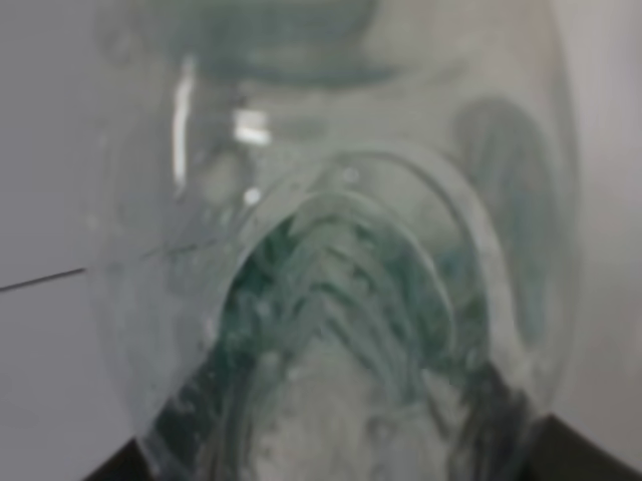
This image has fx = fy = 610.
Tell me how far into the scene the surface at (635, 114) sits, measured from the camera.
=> Approximately 175 mm
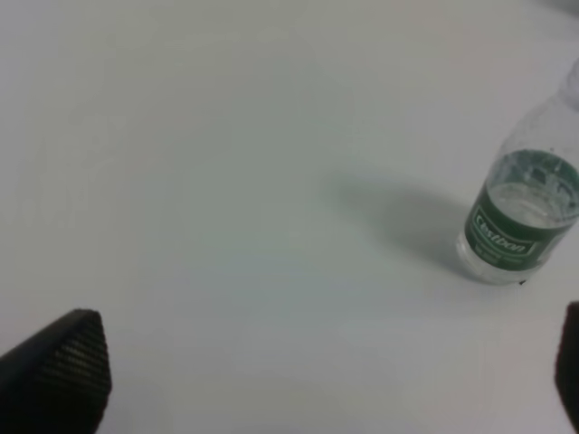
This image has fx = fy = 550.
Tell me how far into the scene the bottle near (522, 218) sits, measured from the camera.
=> Approximately 318 mm
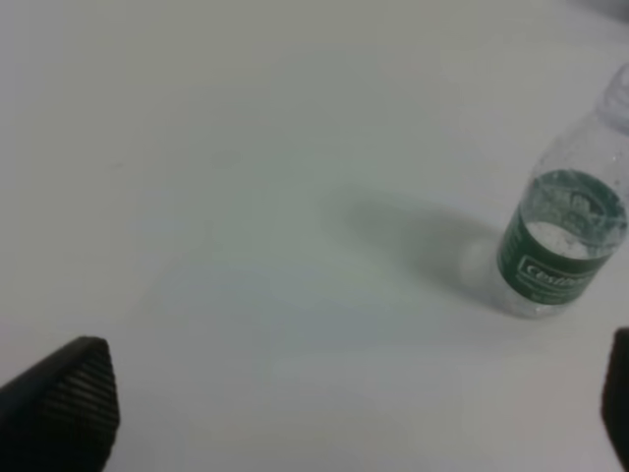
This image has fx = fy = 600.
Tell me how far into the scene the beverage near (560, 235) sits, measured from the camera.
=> Approximately 319 mm
